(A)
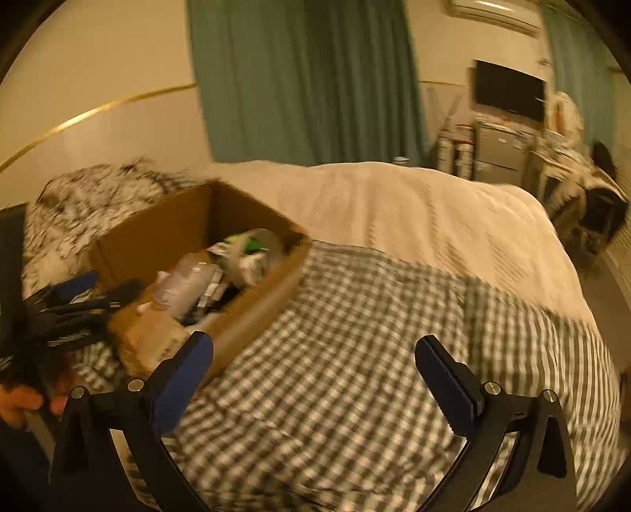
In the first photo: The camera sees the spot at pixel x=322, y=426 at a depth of 21 cm.
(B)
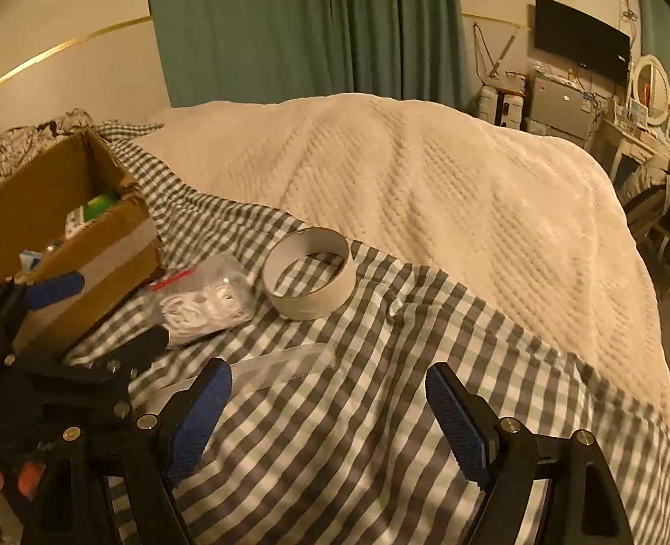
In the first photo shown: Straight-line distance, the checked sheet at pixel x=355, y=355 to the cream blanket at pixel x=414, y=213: 33 cm.
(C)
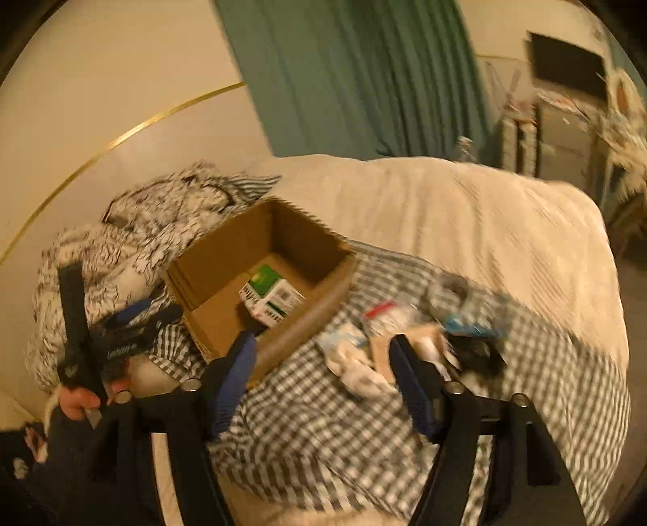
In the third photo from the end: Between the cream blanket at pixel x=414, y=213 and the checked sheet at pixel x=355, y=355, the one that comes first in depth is the checked sheet.
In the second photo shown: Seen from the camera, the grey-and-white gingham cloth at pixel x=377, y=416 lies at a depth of 18 cm.
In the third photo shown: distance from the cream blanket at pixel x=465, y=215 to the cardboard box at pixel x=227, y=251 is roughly 51 cm
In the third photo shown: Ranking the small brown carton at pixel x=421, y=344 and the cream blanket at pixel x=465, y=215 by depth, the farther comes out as the cream blanket.
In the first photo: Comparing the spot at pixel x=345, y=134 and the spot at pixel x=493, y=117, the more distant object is the spot at pixel x=345, y=134.
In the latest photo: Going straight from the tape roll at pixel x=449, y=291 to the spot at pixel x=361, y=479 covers 33 cm.
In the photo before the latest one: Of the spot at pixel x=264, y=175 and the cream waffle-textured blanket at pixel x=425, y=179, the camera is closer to the cream waffle-textured blanket at pixel x=425, y=179.
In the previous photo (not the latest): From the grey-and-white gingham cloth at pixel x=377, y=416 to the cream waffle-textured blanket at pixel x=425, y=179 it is 26 cm.
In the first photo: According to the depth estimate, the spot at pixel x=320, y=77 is 186 cm from the camera.
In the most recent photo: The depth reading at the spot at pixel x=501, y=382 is 26 cm.
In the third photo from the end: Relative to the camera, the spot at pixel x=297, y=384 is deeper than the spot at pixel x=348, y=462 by 9 cm.
